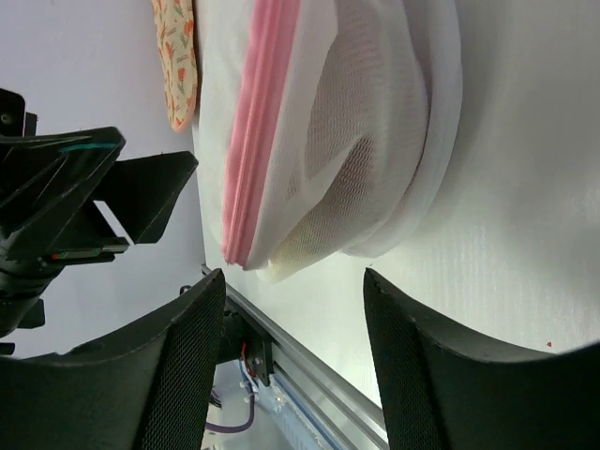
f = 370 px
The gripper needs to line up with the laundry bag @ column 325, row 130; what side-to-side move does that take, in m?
Right by 0.012 meters.
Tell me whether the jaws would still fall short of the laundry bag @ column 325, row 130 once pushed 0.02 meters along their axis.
Yep.
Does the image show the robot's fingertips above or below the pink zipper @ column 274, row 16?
Below.
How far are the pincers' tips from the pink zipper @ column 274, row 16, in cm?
9.3 centimeters.
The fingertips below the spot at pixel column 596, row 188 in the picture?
Yep.
